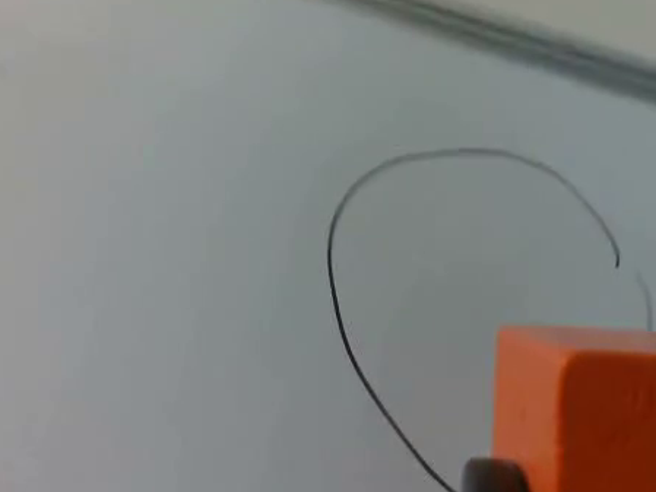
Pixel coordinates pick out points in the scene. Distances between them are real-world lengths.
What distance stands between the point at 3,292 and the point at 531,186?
208mm

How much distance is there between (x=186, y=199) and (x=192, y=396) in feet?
0.253

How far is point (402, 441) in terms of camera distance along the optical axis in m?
0.328

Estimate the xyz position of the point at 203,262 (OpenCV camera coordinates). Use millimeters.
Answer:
(-48, 6, 347)

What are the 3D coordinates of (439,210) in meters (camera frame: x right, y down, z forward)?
(0.043, -0.014, 0.345)

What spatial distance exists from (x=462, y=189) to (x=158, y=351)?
133mm

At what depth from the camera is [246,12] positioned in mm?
371

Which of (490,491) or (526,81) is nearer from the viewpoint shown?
(490,491)

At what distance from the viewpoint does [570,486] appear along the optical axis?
9.1cm

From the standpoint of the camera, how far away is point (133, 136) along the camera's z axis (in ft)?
1.184

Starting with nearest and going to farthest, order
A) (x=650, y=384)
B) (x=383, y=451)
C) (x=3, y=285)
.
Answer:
(x=650, y=384), (x=383, y=451), (x=3, y=285)

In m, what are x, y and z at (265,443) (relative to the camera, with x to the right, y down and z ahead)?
(-0.024, 0.074, 0.332)

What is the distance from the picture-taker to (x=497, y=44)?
36.1 centimetres

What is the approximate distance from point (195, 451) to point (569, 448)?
0.259m

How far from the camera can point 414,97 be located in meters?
0.357

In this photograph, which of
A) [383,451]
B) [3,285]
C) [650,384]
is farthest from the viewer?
[3,285]

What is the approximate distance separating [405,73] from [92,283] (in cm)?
14.8

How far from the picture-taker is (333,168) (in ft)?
1.156

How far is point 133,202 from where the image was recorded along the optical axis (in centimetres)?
35.5

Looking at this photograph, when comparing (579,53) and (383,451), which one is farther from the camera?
(579,53)

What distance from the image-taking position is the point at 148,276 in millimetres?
348

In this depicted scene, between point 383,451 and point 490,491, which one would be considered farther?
point 383,451

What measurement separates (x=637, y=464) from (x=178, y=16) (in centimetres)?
31.8
